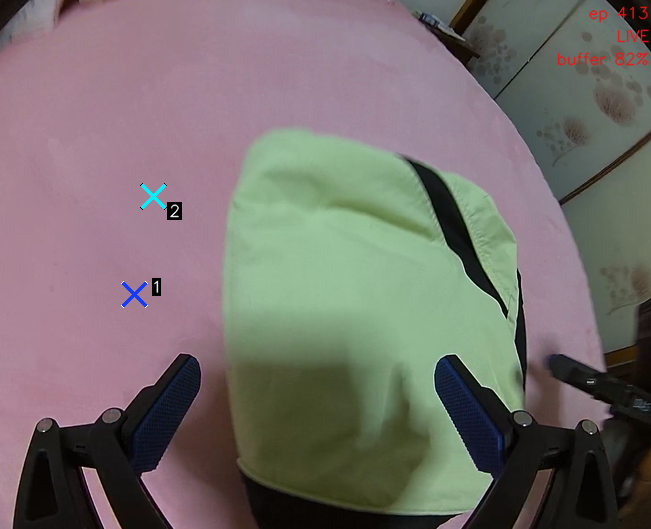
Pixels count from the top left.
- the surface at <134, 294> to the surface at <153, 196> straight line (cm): 10
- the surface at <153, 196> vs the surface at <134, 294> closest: surface at <134, 294>
